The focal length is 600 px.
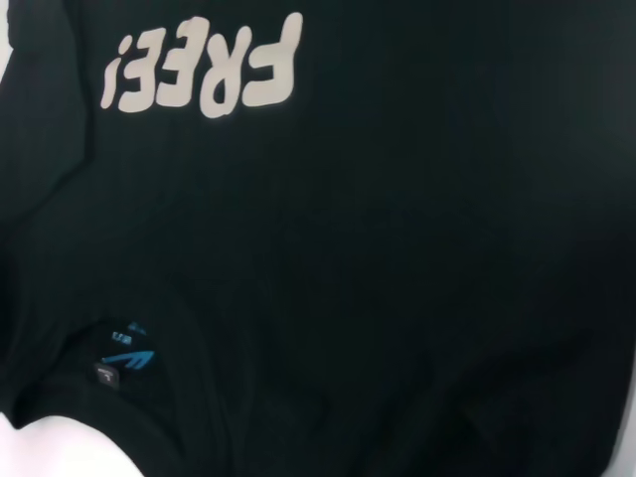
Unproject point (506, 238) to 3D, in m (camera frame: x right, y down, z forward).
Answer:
(0.062, 0.000, 0.207)

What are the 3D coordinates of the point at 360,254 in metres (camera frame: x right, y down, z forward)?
(0.015, 0.006, 0.245)

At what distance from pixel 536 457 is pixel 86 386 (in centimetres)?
24.5

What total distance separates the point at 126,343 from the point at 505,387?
0.211m

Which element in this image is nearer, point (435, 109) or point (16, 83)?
point (435, 109)

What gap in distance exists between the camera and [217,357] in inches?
11.17

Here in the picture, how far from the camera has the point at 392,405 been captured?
0.223 m

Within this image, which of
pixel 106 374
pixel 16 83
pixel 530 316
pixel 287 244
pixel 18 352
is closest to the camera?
pixel 530 316

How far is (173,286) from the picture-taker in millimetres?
315

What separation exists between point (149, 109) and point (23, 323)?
6.54 inches

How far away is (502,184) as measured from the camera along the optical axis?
0.697 feet

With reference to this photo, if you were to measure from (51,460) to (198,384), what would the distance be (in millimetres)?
143

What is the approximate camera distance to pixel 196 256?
0.309m

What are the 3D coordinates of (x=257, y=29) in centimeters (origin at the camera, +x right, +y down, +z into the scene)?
(-3.5, -11.0, 31.6)

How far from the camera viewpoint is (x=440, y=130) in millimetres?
233

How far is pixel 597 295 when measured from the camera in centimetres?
18.5

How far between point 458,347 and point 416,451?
40 mm

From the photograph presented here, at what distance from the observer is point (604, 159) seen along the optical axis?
19.2 cm

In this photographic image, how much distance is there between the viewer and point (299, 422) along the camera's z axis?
0.809 feet

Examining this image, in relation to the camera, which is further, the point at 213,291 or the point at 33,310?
the point at 33,310

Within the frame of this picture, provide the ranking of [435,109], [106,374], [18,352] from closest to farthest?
[435,109] < [106,374] < [18,352]

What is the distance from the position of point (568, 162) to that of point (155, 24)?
280 millimetres
